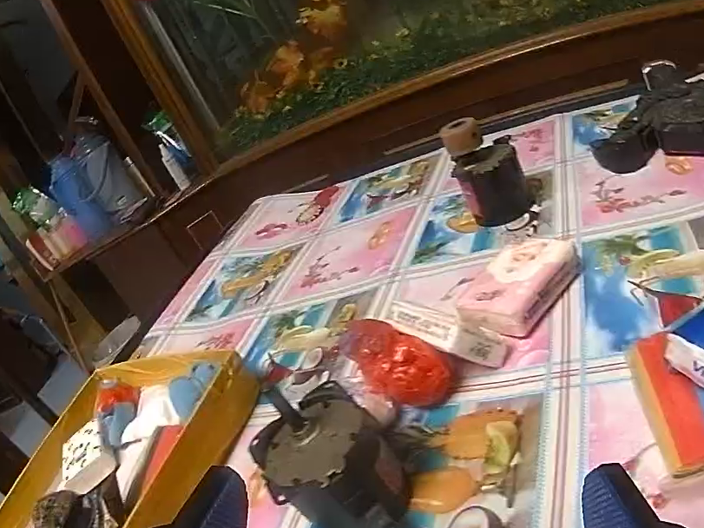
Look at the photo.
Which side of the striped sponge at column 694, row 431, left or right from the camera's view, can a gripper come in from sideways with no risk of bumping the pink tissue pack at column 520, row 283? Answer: right
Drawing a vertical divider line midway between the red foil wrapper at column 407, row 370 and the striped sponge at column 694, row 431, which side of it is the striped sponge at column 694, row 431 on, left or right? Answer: right
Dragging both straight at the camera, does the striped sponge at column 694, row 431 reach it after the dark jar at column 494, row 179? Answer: no
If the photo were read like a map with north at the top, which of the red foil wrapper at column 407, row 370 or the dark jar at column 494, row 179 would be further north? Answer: the dark jar
